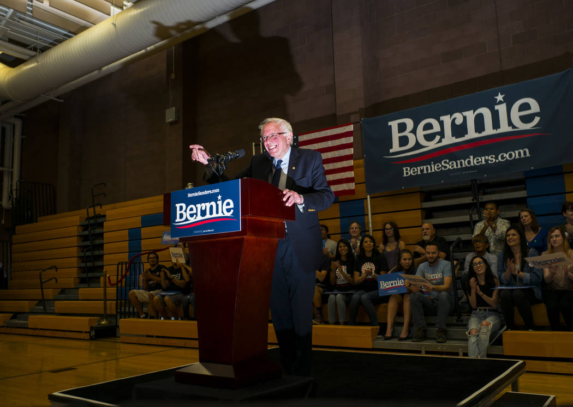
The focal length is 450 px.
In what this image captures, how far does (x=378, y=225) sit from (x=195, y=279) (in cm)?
480

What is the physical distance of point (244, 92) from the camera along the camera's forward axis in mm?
8680

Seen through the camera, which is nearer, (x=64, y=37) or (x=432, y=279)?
(x=432, y=279)

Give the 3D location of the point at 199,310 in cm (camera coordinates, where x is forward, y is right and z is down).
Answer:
(181, -35, 43)

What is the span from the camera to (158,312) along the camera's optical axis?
6605mm

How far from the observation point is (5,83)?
29.8 feet

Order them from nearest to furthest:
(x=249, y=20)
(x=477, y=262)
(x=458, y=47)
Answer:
1. (x=477, y=262)
2. (x=458, y=47)
3. (x=249, y=20)

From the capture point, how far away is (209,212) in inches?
68.7

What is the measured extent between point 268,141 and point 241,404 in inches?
44.2

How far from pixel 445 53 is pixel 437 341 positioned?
4236mm

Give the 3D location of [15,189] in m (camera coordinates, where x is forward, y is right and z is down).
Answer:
(11.46, -6.84, -0.34)

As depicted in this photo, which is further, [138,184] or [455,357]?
[138,184]

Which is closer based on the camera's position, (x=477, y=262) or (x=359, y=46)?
(x=477, y=262)

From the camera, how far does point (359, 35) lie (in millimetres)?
7039

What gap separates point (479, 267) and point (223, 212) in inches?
129

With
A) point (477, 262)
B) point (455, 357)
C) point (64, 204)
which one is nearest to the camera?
point (455, 357)

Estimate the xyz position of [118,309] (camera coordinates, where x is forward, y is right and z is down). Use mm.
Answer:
(7602, -2815, 1779)

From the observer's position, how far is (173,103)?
943 cm

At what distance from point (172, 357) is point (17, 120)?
9.96m

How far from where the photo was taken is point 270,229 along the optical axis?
1.81 m

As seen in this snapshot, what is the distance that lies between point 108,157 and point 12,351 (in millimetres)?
5966

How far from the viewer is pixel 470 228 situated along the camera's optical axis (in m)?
5.90

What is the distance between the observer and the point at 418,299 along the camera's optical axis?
4.47m
